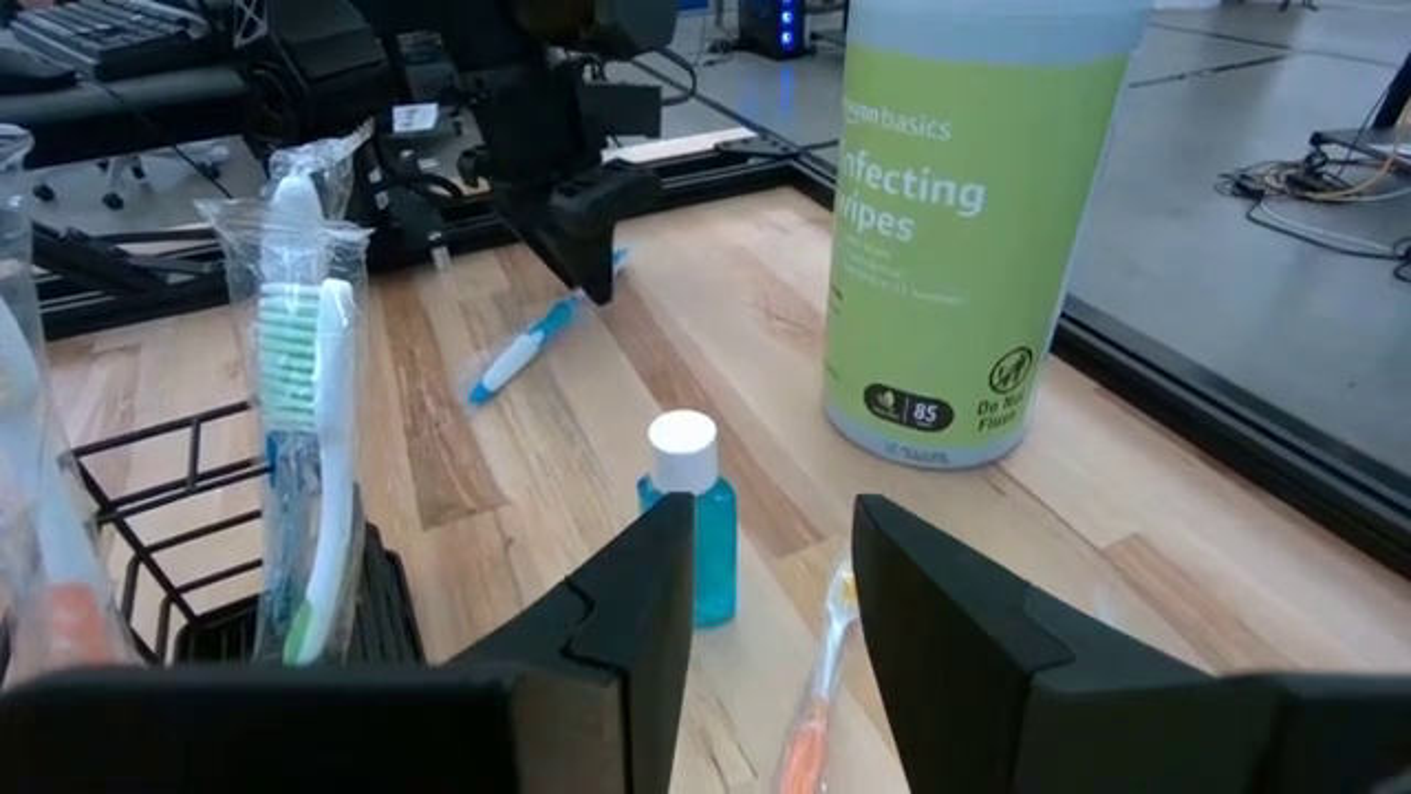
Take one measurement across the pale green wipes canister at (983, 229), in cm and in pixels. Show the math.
Real size ~ 9.4 cm
Edges: (836, 219), (1074, 236)
Apparent size = sqrt((1074 - 836)**2 + (236 - 219)**2) = 239 px
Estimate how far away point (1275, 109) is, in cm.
361.5
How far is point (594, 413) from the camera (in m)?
0.39
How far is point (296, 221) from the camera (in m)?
0.14
